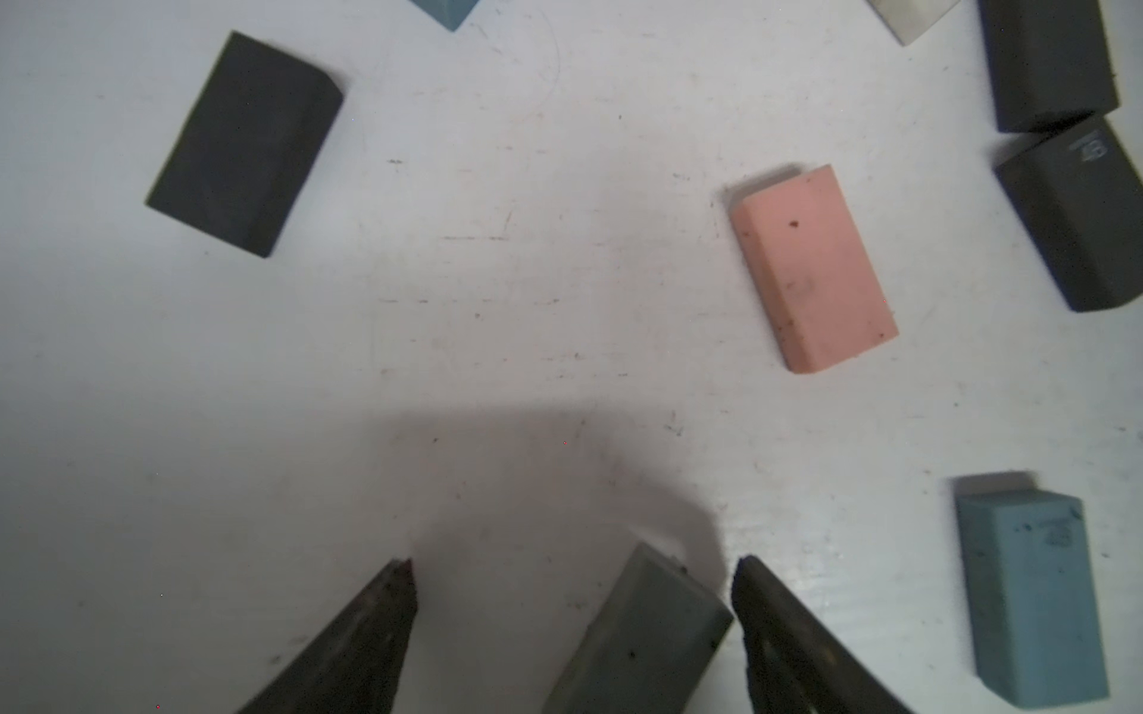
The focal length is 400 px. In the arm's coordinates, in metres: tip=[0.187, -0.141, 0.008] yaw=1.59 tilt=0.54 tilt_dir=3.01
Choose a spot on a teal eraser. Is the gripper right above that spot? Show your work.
Teal eraser: at (652, 638)
Going straight down, the gripper lands at: (567, 567)
Error right in the picture ≈ 0.018 m
Error up in the picture ≈ -0.010 m
Picture right, in the arm's axes = (cos(yaw), sin(yaw)) = (cos(1.59), sin(1.59)) = (-0.019, 1.000)
Picture up, in the arm's axes = (-sin(yaw), cos(yaw)) = (-1.000, -0.019)
Move = error right × picture right + error up × picture up = 0.018 × (-0.019, 1.000) + (-0.010) × (-1.000, -0.019) = (0.010, 0.018) m
New position = tip + move = (0.187, -0.141) + (0.010, 0.018) = (0.197, -0.123) m
Distance to move = √(0.010² + 0.018²) = 0.021 m
Lined up (within 0.02 m)? 0.021 ≥ 0.02, so no
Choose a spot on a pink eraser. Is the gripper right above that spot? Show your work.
Pink eraser: at (811, 269)
Going straight down, the gripper lands at: (567, 567)
Error right in the picture ≈ 0.058 m
Error up in the picture ≈ 0.069 m
Picture right, in the arm's axes = (cos(yaw), sin(yaw)) = (cos(1.59), sin(1.59)) = (-0.019, 1.000)
Picture up, in the arm's axes = (-sin(yaw), cos(yaw)) = (-1.000, -0.019)
Move = error right × picture right + error up × picture up = 0.058 × (-0.019, 1.000) + 0.069 × (-1.000, -0.019) = (-0.070, 0.057) m
New position = tip + move = (0.187, -0.141) + (-0.070, 0.057) = (0.117, -0.084) m
Distance to move = √((-0.070)² + 0.057²) = 0.090 m
Lined up (within 0.02 m)? 0.090 ≥ 0.02, so no
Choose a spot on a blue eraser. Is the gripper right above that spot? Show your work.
Blue eraser: at (1037, 645)
Going straight down, the gripper lands at: (567, 567)
Error right in the picture ≈ 0.111 m
Error up in the picture ≈ -0.015 m
Picture right, in the arm's axes = (cos(yaw), sin(yaw)) = (cos(1.59), sin(1.59)) = (-0.019, 1.000)
Picture up, in the arm's axes = (-sin(yaw), cos(yaw)) = (-1.000, -0.019)
Move = error right × picture right + error up × picture up = 0.111 × (-0.019, 1.000) + (-0.015) × (-1.000, -0.019) = (0.013, 0.111) m
New position = tip + move = (0.187, -0.141) + (0.013, 0.111) = (0.200, -0.030) m
Distance to move = √(0.013² + 0.111²) = 0.112 m
Lined up (within 0.02 m)? 0.112 ≥ 0.02, so no
